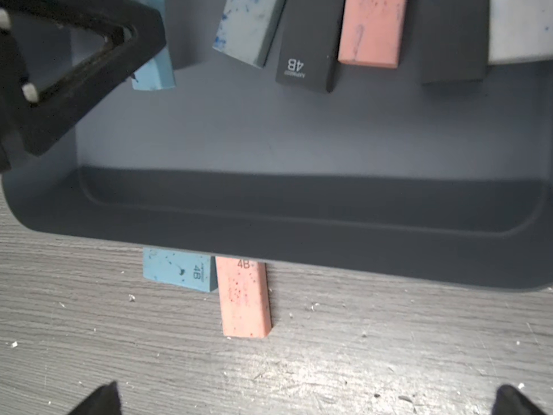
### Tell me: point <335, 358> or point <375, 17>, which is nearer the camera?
Point <375, 17>, by the look of it.

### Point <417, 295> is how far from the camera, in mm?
169mm or so.

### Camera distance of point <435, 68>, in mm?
143mm.

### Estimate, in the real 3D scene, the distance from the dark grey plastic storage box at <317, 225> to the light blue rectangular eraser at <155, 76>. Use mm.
My estimate is 101mm.

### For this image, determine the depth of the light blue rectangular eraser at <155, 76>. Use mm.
184mm or so.

